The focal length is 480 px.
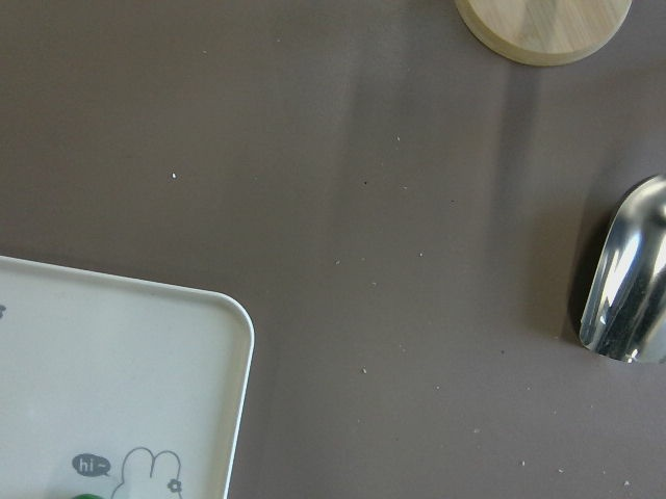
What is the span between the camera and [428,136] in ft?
1.26

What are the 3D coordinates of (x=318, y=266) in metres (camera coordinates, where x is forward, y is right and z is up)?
(0.372, -0.012, -0.014)

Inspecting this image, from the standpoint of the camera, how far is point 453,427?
365 millimetres

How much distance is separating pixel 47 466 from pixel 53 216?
0.611 ft

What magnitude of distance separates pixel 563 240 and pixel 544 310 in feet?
0.19

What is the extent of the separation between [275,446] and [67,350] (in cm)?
17.2

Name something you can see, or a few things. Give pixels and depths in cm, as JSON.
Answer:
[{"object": "cream tray", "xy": [126, 353], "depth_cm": 36.2}, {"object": "shiny metal scoop", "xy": [630, 276], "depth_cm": 35.6}, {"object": "rabbit drawing", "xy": [145, 470], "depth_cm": 35.5}, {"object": "brown table", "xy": [365, 156], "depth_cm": 38.0}]

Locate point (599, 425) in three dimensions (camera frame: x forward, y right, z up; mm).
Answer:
(368, 204, -137)

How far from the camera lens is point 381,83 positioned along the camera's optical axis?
1.264 feet

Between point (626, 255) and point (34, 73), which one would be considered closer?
point (626, 255)

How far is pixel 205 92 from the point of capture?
0.38 metres

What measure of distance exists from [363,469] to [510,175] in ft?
0.83

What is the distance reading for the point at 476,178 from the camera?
1.250ft

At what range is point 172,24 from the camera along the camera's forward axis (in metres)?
0.39

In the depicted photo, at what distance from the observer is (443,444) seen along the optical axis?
364 mm

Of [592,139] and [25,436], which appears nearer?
[25,436]

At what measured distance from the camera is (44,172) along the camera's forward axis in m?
0.37
